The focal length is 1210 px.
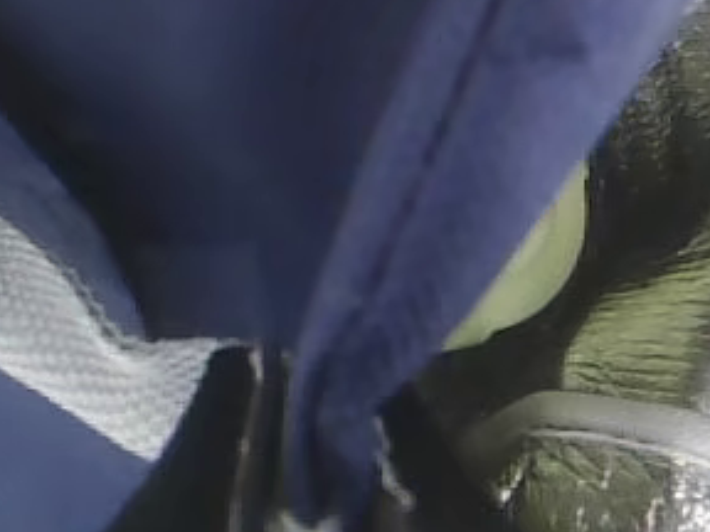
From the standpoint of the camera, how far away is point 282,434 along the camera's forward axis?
10.0 cm

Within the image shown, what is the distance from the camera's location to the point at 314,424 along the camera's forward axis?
3.94 inches

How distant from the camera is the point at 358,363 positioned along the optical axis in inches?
4.08

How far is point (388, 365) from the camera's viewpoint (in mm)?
105

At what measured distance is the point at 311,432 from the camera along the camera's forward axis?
100 millimetres
